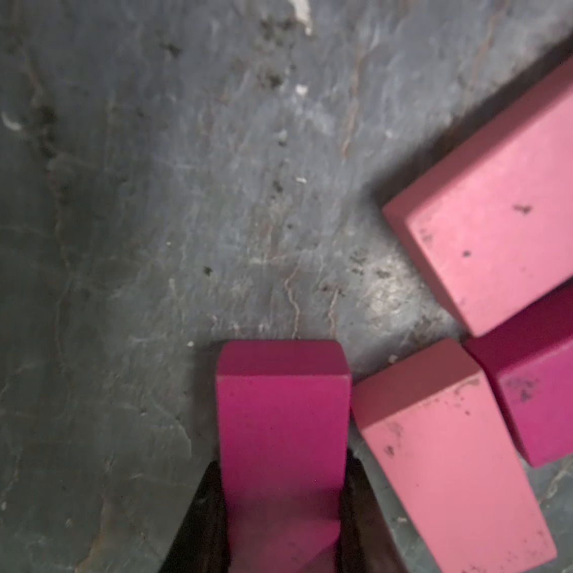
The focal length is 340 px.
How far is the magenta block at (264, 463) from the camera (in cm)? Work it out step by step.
True span ≈ 2.8 cm
Opposite edges: (220, 463), (345, 463)
Span in the image = 345 - 220 = 125 px
Depth = focal length * true span / span in the image = 340 * 2.8 / 125 = 7.6 cm
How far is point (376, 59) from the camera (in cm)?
6.5
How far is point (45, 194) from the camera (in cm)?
7.2
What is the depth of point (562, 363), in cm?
7.0
